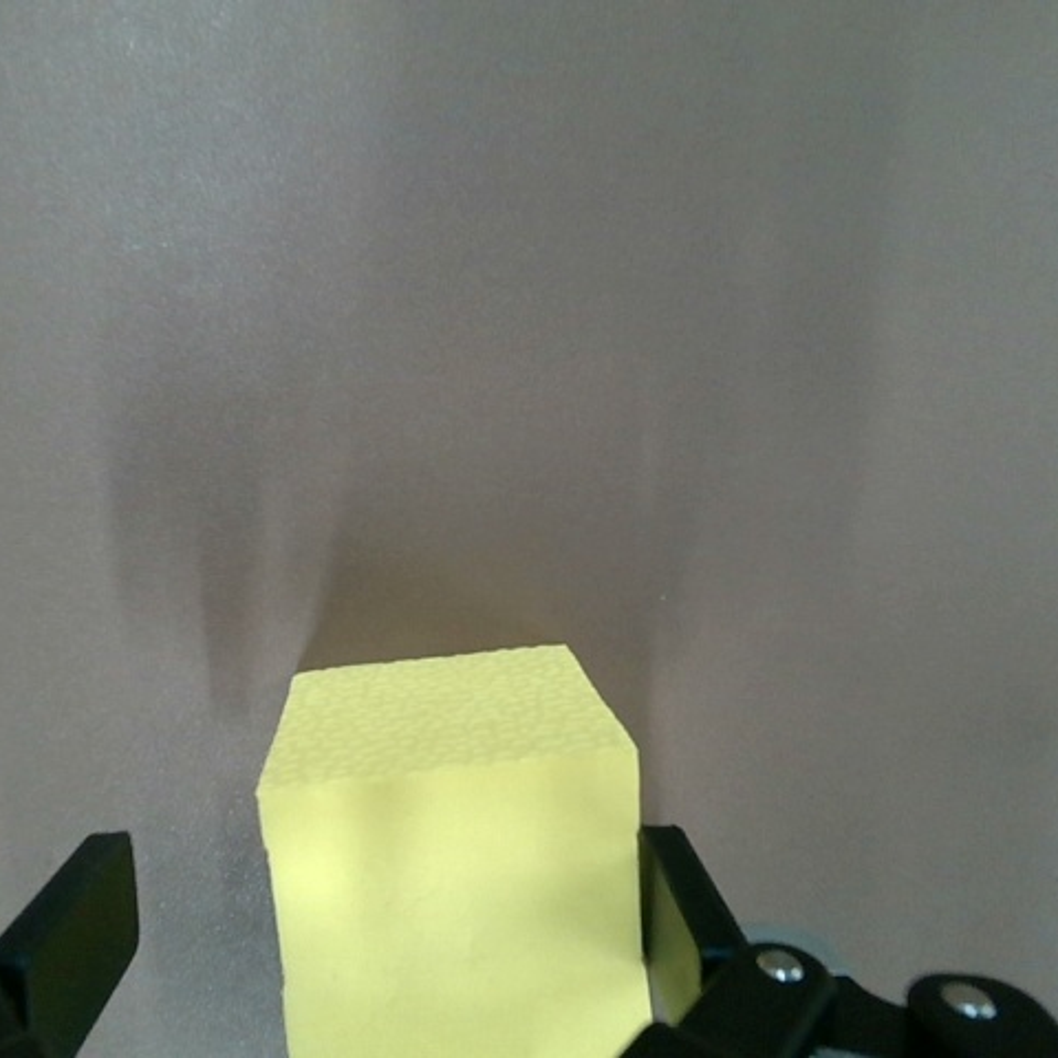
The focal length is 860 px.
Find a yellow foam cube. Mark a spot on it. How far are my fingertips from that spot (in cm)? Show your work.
Where the fingertips would meet: pixel (387, 843), depth: about 16.4 cm
Yellow foam cube: pixel (450, 799), depth: about 13.0 cm
Forward = object depth - fingertip depth = 13.0 - 16.4 = -3.4 cm
Right of the fingertips: about 1.2 cm
Down from the fingertips: about -1.9 cm
Total distance = sqrt(forward^2 + right^2 + down^2) = sqrt((-3.4)^2 + 1.2^2 + (-1.9)^2) = 4.1 cm
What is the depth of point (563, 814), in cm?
13.1
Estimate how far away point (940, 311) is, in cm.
18.3
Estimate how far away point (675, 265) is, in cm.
17.8
